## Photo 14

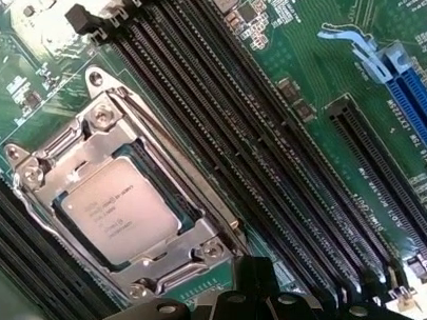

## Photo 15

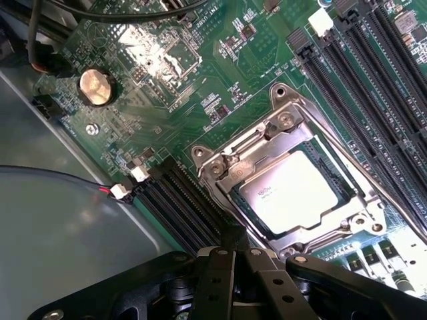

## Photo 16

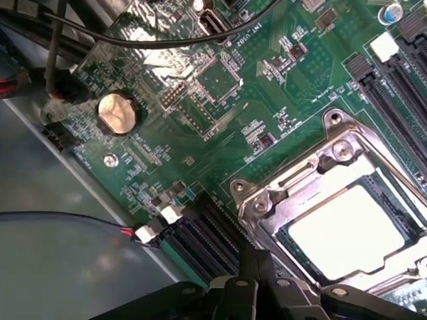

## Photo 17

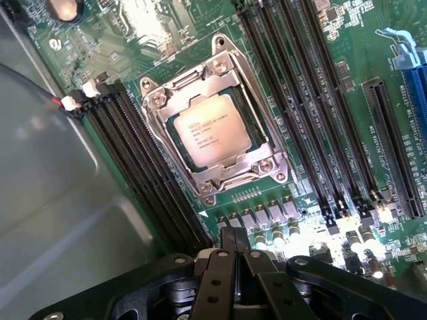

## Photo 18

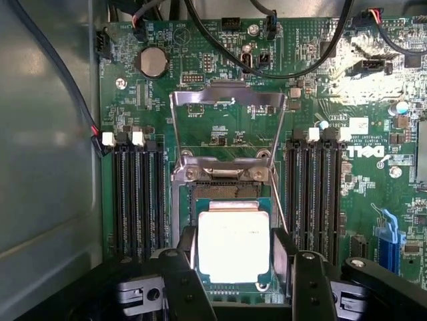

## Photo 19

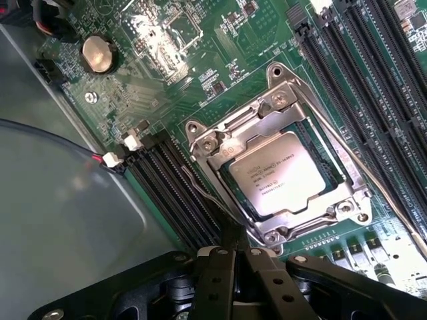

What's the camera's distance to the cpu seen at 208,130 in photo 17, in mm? I'd say 172 millimetres.
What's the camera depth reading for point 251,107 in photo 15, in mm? I'd say 140 millimetres.
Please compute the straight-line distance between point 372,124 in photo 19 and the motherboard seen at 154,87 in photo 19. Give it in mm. Straight line: 120 millimetres.
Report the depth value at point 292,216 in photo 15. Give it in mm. It's about 150 millimetres away.
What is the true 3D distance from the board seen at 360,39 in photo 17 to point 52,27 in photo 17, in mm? About 196 millimetres.
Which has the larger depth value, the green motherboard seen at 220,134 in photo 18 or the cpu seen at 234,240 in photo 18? The green motherboard is further away.
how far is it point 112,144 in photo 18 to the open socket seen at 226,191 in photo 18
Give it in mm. About 85 millimetres.
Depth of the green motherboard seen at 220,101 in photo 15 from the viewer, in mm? 143 millimetres or so.
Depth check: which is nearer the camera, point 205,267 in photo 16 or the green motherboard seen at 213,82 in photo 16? Looks like the green motherboard seen at 213,82 in photo 16.
